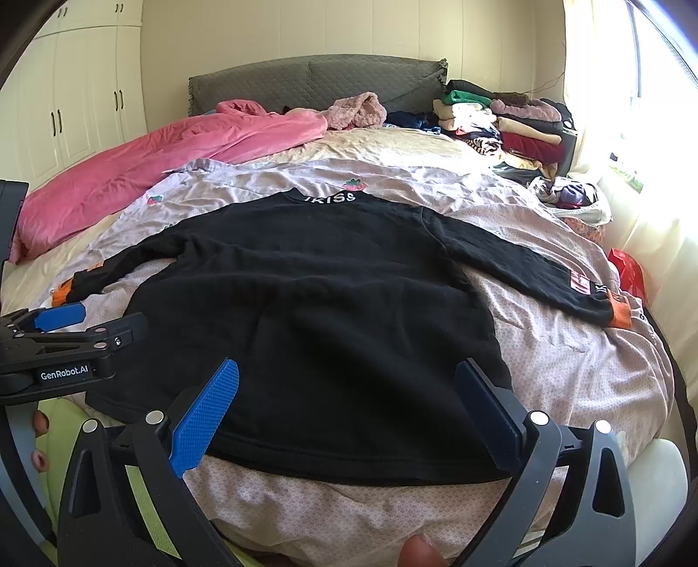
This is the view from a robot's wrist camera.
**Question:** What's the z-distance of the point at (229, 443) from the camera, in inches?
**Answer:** Roughly 6.6 in.

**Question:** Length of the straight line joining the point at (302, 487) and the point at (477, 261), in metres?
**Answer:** My estimate is 0.311 m.

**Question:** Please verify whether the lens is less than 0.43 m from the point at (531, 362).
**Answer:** yep

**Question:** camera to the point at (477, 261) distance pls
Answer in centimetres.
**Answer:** The camera is 31.2 cm from the point at (477, 261).

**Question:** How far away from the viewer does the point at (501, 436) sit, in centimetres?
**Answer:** It's 6.5 cm away.

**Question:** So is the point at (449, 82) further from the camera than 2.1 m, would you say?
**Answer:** nope

